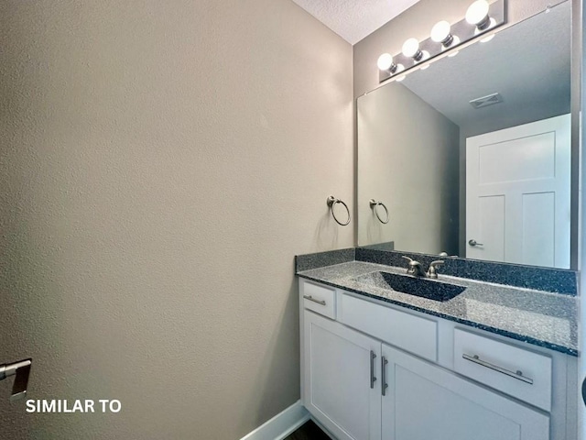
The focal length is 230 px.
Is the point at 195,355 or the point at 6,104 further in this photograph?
the point at 195,355

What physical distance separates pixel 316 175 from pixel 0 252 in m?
1.34

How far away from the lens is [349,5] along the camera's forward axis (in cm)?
136

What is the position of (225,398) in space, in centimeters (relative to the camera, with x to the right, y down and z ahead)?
(-32, 85, 112)

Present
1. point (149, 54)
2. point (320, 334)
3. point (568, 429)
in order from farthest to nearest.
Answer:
point (320, 334), point (149, 54), point (568, 429)

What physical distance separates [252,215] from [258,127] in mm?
461

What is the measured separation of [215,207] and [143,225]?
0.97 ft

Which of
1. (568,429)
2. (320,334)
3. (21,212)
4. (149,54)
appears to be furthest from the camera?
(320,334)

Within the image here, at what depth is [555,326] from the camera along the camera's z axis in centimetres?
70

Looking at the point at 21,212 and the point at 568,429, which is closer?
the point at 568,429

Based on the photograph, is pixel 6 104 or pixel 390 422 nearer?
pixel 6 104

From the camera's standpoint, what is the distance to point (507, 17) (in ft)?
3.58

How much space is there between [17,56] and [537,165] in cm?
196

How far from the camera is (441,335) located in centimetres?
82

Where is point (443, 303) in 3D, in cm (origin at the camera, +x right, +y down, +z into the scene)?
(57, 32, 89)

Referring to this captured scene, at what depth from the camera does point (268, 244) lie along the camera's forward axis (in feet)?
4.16

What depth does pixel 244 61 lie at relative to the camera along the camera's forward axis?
117 centimetres

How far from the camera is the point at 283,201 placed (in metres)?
1.32

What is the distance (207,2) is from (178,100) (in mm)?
488

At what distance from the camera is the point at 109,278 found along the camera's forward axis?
2.79ft

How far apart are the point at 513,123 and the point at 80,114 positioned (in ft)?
5.88

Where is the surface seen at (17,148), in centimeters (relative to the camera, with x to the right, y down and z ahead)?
(-83, -22, 70)

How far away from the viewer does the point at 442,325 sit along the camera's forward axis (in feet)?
2.69
